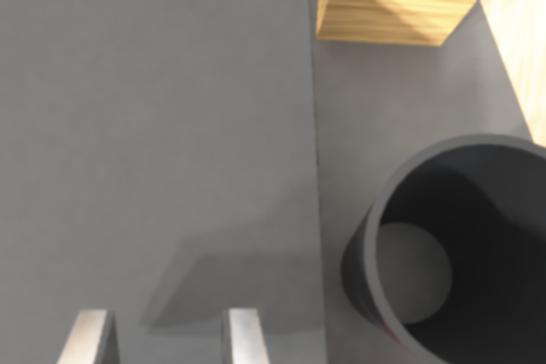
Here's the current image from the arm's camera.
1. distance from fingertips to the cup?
125 mm
